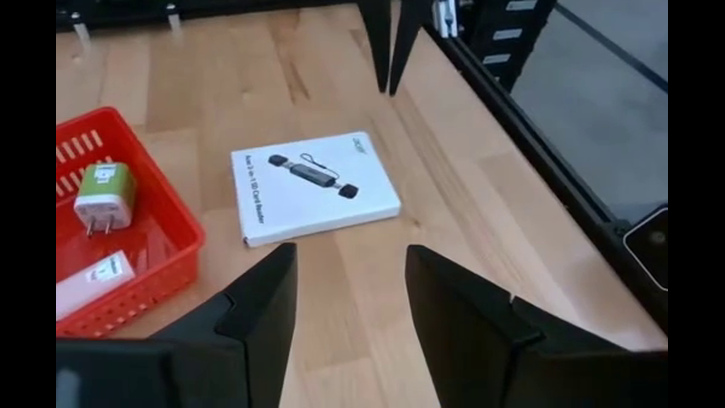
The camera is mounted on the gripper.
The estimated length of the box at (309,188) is 12 centimetres.
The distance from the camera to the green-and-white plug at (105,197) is 27 centimetres.
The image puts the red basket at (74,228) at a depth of 29 centimetres.
